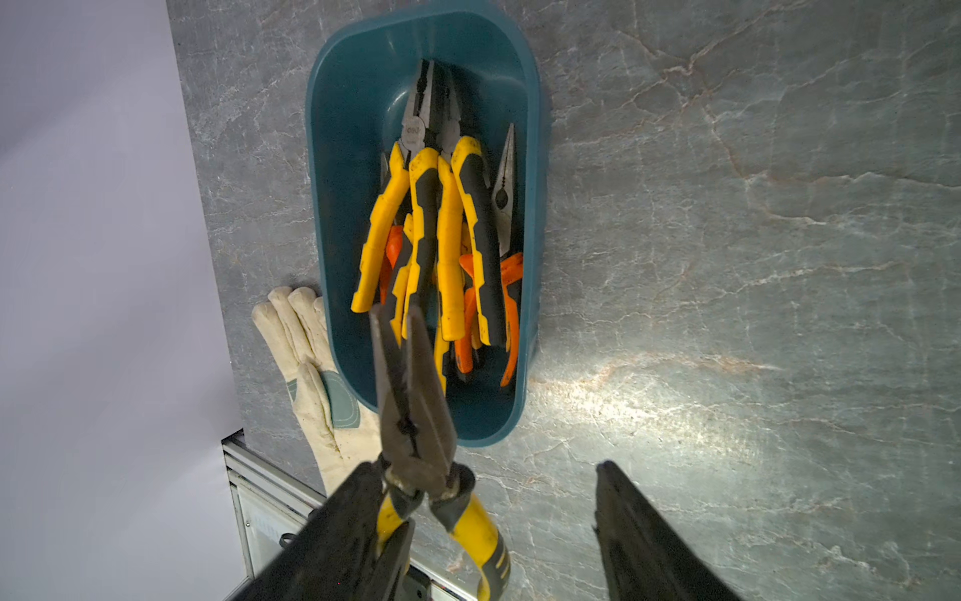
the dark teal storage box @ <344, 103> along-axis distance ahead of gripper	20.5 cm
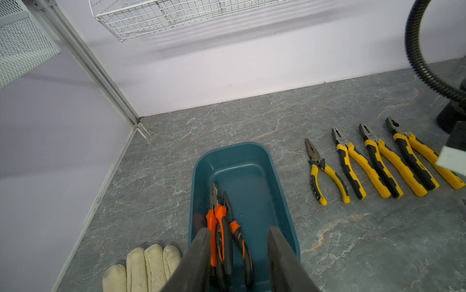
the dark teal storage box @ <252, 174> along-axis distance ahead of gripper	24.9 cm
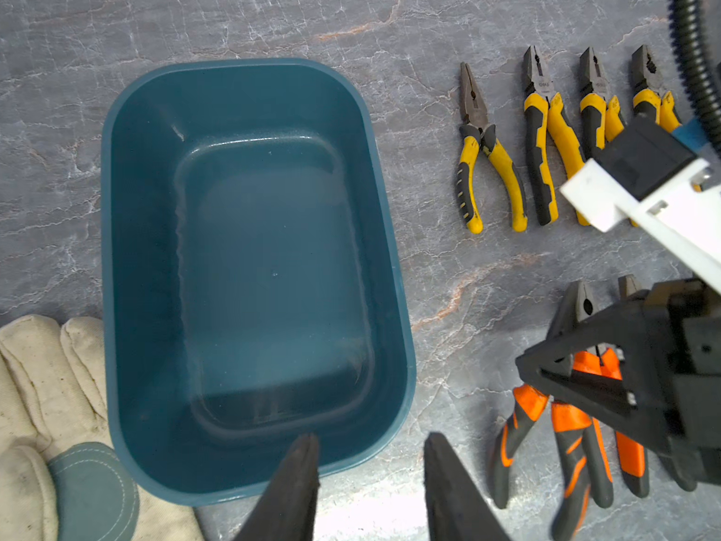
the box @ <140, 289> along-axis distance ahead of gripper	10.7 cm
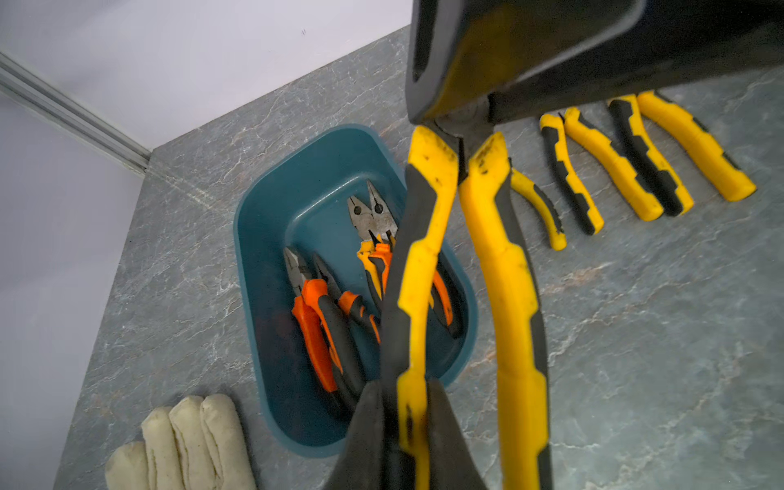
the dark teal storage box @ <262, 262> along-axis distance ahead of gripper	17.0 cm
